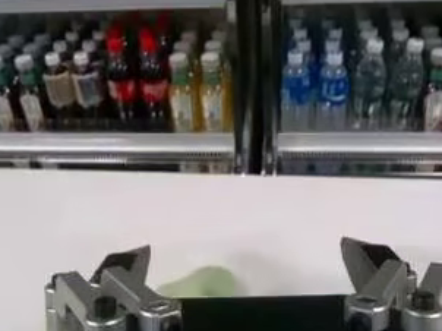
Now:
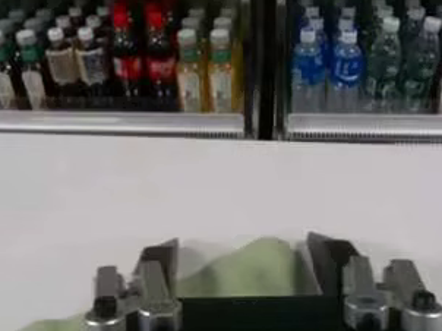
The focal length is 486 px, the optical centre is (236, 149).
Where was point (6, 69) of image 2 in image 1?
[5, 93]
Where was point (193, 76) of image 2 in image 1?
[186, 98]
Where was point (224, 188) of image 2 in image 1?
[182, 217]
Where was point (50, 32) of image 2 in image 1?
[47, 57]
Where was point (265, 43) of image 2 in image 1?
[253, 66]
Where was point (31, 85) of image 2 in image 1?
[29, 108]
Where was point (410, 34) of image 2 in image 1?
[394, 55]
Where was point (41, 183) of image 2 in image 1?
[18, 215]
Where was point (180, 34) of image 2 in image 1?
[172, 57]
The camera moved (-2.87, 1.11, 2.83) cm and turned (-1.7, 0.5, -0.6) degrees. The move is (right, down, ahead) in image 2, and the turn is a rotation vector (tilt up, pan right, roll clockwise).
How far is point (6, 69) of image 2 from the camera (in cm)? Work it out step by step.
Same point in image 1: (5, 93)
Lens distortion: small
With the camera's turn undone = (5, 93) rotated by (1.7, -0.5, 0.6) degrees = (0, 76)
Disparity in y = 76 - 69 = 7 px, too small to triangulate
Depth by eye: about 110.7 cm
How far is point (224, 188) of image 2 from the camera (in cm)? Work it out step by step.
Same point in image 1: (182, 217)
Lens distortion: small
With the camera's turn undone = (182, 217) rotated by (1.7, -0.5, 0.6) degrees = (177, 202)
Disparity in x = 177 - 224 = -47 px
Pixels from centre = 177 - 236 = -59 px
Depth = (focal length * move right - pixels from centre * move ahead) / disparity = (486 * (-2.87) - (-59) * 2.83) / (-47) = (-1394.82 - (-166.97)) / (-47) = -1227.85 / (-47) = 26.1 cm
